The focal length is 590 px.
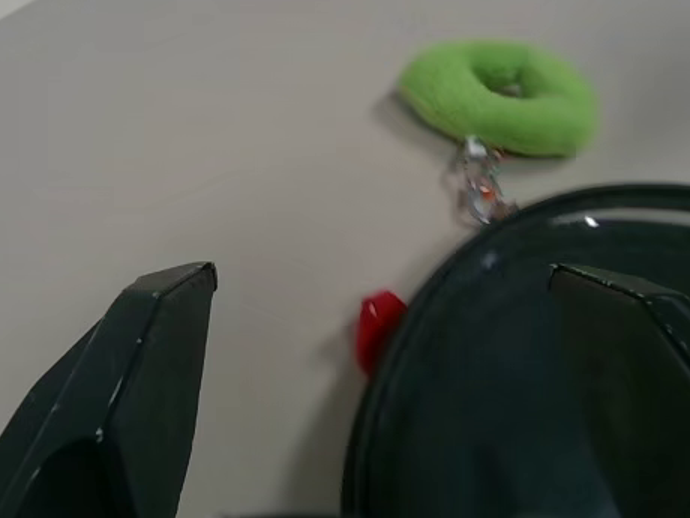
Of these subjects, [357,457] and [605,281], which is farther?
[357,457]

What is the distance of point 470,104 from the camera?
23.0 cm

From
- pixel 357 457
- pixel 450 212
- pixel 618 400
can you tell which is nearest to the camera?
pixel 618 400

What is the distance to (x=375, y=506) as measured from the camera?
139 millimetres

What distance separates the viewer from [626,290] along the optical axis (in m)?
0.08

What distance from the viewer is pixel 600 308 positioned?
0.286 ft

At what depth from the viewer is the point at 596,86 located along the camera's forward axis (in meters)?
0.25

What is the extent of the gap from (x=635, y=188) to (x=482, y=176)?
0.175 feet

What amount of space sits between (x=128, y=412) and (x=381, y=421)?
9.4 cm

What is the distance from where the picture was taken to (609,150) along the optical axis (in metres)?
0.23

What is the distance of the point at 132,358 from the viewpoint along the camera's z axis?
68 millimetres

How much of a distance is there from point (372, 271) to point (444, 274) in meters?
0.04

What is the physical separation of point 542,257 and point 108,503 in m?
0.15

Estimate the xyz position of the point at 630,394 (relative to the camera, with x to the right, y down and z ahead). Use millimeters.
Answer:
(37, 18, 78)

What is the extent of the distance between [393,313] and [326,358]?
0.03 metres

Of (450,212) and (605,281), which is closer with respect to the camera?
(605,281)

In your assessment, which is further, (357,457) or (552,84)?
(552,84)

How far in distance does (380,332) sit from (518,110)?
0.11m

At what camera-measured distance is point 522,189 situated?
21.8cm

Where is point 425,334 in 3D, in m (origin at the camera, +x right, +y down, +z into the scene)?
(0.022, 0.020, 0.163)

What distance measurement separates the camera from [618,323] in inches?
3.23

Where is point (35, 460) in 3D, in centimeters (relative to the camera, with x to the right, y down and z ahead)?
(-3.1, 2.0, 5.9)

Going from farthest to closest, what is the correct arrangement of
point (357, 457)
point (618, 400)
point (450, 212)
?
point (450, 212) > point (357, 457) > point (618, 400)
